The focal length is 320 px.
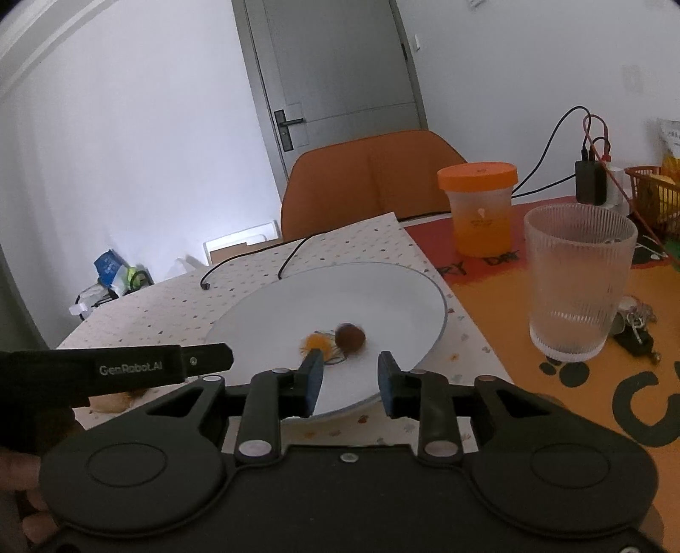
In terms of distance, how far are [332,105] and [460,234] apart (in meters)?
1.446

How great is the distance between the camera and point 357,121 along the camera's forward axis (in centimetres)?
155.7

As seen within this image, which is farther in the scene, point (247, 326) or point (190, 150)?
point (190, 150)

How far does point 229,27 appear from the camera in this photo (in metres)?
1.248

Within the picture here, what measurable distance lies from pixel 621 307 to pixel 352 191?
63.7 cm

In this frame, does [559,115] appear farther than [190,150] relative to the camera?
No

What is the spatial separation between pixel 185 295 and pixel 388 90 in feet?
5.064

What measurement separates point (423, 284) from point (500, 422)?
212 mm

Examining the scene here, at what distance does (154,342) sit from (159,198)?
1635 mm

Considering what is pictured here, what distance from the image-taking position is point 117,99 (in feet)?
4.251

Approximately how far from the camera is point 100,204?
1546 mm

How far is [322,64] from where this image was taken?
1405 mm

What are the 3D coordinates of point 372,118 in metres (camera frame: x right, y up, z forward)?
(0.122, 0.880, 1.558)

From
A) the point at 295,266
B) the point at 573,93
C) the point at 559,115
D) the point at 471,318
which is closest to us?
the point at 471,318

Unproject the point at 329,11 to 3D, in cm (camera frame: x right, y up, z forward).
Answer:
(-11.3, 147.9, 126.6)

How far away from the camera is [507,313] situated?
10.52 inches

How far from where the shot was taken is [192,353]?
0.464 feet

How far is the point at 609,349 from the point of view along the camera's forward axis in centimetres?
18.6

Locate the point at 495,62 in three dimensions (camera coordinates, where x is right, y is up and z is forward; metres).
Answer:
(0.472, 0.712, 0.769)

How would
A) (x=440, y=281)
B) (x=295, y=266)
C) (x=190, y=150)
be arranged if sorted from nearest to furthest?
(x=440, y=281), (x=295, y=266), (x=190, y=150)

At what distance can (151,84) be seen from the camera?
1.309 metres

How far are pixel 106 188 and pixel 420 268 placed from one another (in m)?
2.072

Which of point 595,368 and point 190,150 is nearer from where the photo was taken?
point 595,368
